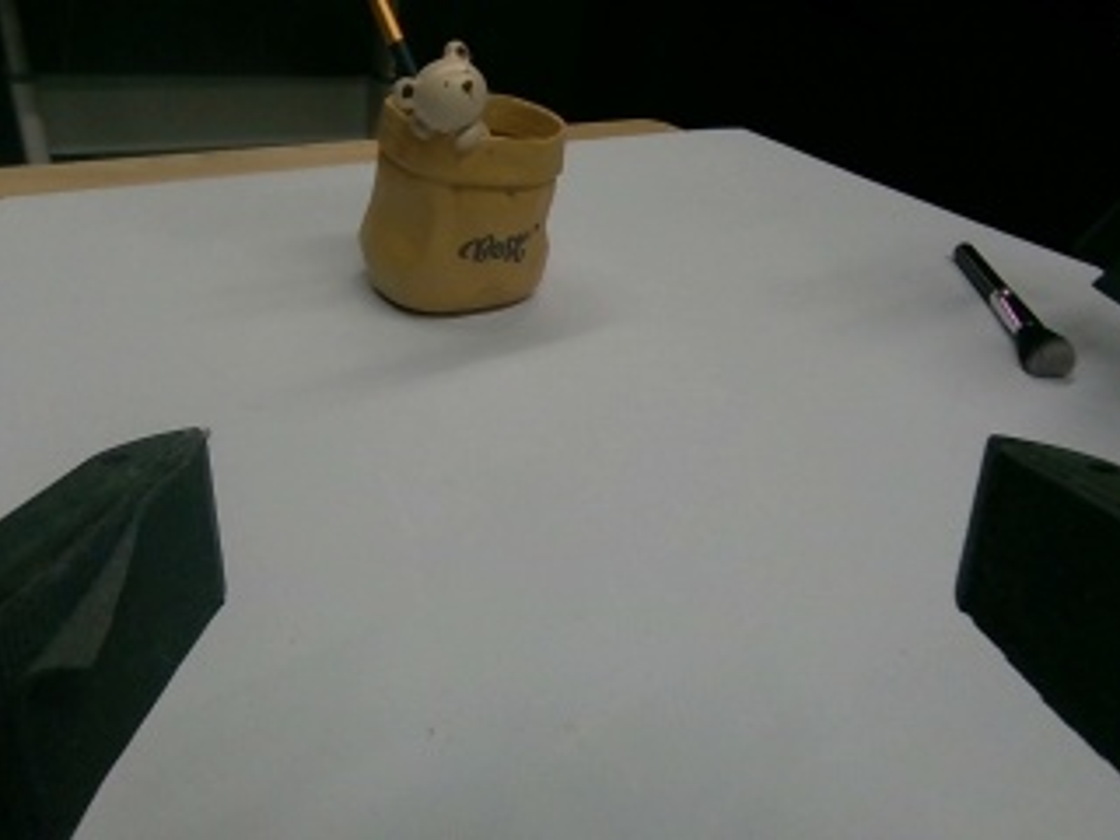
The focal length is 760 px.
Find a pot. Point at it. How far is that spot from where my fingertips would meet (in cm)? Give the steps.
Where the fingertips would meet: pixel (577, 471), depth ≈ 11.4 cm
Pot: pixel (460, 218), depth ≈ 30.3 cm
Ahead = object depth - fingertip depth = 30.3 - 11.4 = 18.9 cm
Right of the fingertips ≈ -3.1 cm
Down from the fingertips ≈ -8.8 cm
Straight-line distance = √(ahead² + right² + down²) = √(18.9² + (-3.1)² + (-8.8)²) = 21.1 cm
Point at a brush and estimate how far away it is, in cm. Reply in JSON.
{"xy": [1006, 313], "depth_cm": 40.9}
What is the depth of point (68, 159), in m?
1.55
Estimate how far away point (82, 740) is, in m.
0.06
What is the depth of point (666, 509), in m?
0.25
